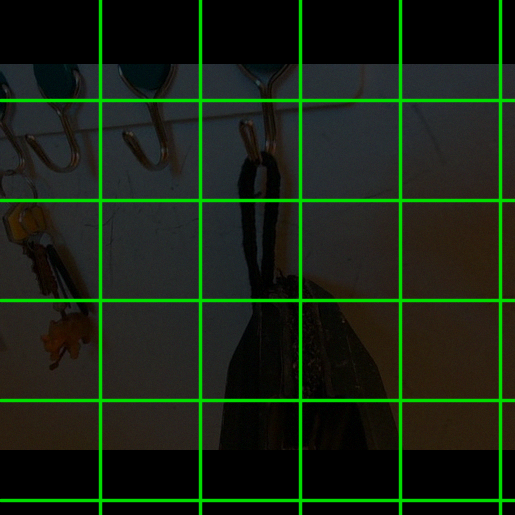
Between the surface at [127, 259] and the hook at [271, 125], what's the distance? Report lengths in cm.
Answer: Just about 9.4 cm.
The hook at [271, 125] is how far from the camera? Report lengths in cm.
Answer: Approximately 9.3 cm.
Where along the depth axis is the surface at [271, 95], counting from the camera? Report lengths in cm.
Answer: Depth: 9.0 cm.
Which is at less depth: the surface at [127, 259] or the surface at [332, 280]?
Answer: The surface at [332, 280] sits closer.
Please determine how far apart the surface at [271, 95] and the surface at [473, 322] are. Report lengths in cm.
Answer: The distance is about 8.9 cm.
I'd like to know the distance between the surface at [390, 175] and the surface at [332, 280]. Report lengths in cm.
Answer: About 3.8 cm, straight-line.
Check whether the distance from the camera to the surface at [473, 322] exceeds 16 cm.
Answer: no
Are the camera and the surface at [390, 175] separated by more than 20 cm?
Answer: no
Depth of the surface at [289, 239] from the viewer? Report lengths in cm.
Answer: It's roughly 10.9 cm from the lens.
